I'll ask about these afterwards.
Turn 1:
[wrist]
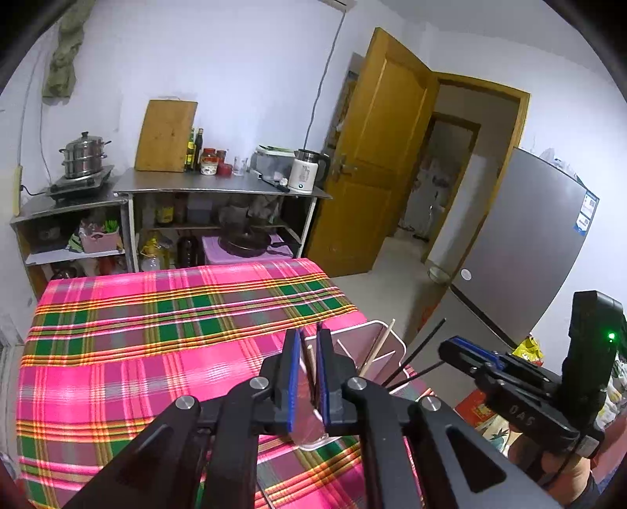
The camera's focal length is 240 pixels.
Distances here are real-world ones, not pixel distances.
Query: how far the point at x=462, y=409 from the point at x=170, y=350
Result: about 146.0 centimeters
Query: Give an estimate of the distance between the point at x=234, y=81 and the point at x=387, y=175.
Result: about 129.4 centimeters
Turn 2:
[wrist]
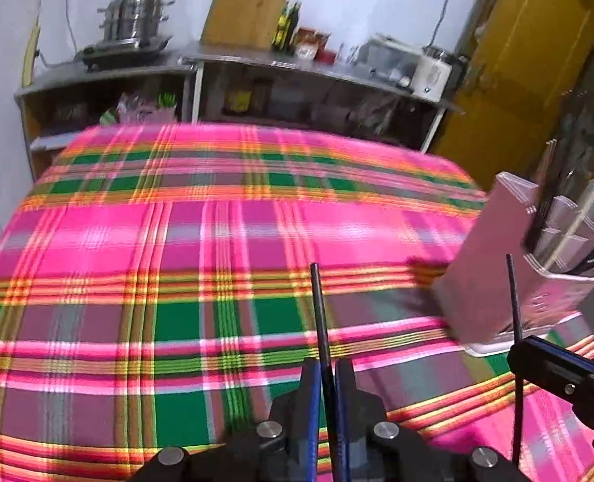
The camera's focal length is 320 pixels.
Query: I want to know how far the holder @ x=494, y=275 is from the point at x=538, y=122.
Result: about 191.2 centimeters
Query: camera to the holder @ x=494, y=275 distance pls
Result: about 23.0 centimeters
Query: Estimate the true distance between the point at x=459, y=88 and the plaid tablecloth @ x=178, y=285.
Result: about 151.0 centimeters
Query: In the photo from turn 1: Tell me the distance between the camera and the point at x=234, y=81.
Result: about 107.5 centimeters
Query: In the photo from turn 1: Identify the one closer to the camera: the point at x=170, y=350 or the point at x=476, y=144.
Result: the point at x=170, y=350
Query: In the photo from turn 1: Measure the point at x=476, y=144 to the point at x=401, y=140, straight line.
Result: about 148.0 centimeters
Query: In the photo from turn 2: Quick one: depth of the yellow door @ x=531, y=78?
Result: about 120.9 centimeters
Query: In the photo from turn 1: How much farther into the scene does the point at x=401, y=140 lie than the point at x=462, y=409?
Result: about 51.2 centimeters
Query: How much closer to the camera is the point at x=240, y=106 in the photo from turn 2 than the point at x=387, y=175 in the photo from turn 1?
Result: 28.2 centimeters
